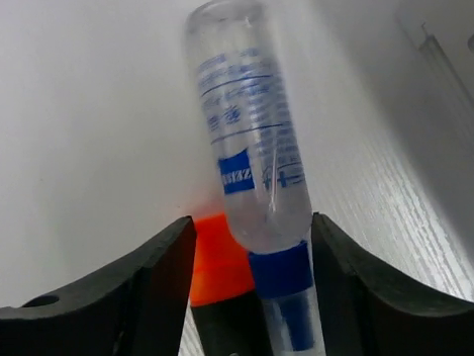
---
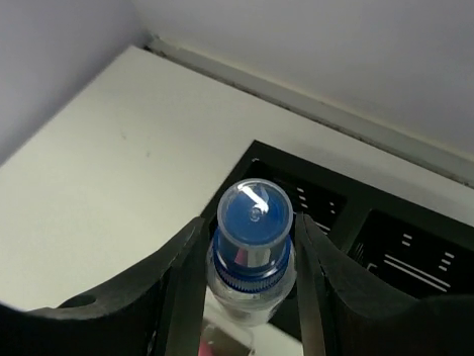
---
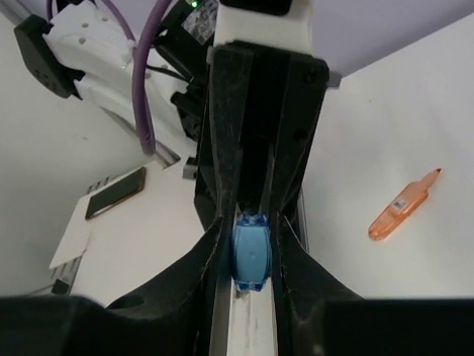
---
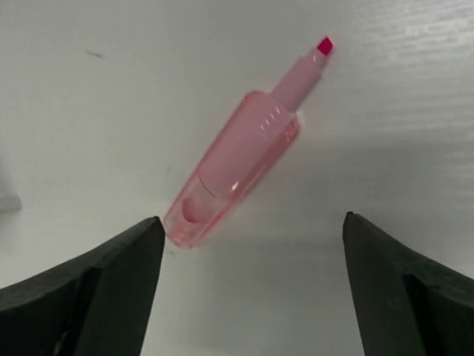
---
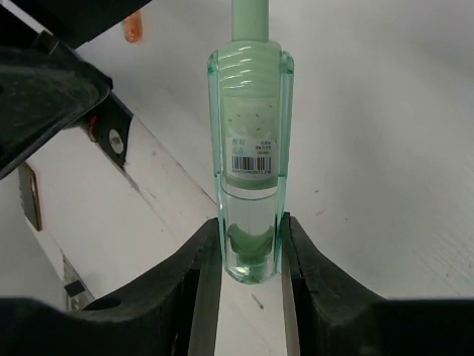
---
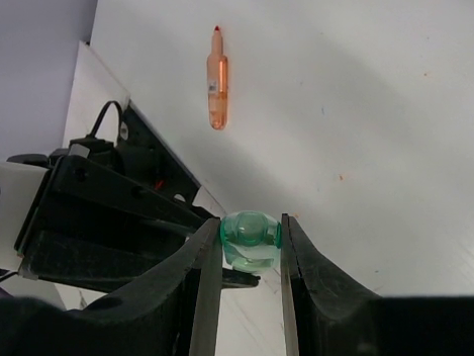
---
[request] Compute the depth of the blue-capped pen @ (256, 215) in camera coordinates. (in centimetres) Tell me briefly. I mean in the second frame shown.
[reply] Estimated at 12.3 cm.
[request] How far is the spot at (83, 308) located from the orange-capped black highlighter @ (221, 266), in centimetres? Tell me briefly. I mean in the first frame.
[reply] Best guess: 8.5 cm.
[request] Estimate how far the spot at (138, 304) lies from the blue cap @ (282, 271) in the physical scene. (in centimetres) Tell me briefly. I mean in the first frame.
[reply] 6.6 cm
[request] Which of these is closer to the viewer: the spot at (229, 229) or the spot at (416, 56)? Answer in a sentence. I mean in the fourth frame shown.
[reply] The spot at (416, 56) is closest.
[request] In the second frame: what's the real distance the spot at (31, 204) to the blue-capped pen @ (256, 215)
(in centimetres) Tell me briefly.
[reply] Just about 46.8 cm.
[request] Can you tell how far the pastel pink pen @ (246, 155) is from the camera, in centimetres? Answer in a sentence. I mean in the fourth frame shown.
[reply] I'd estimate 17.1 cm.
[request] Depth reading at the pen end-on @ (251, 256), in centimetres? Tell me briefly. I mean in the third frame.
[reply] 13.3 cm from the camera.
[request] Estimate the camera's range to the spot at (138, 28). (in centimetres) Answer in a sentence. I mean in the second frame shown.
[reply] The depth is 63.7 cm.
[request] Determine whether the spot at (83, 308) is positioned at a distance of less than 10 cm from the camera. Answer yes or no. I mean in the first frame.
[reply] Yes.
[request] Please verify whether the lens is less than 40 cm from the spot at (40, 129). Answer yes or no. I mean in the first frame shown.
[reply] Yes.
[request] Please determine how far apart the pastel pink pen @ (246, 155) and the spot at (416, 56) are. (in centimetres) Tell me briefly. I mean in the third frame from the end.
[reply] Looks like 7.9 cm.
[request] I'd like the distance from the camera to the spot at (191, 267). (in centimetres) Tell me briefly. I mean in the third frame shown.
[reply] 9.5 cm, roughly.
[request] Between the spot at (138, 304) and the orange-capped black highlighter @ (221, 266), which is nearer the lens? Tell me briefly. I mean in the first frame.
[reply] the spot at (138, 304)
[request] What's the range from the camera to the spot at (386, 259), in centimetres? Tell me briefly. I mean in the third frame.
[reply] Estimated at 43.1 cm.
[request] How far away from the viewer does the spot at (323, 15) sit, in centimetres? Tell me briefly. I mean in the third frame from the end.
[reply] 16.1 cm, roughly.
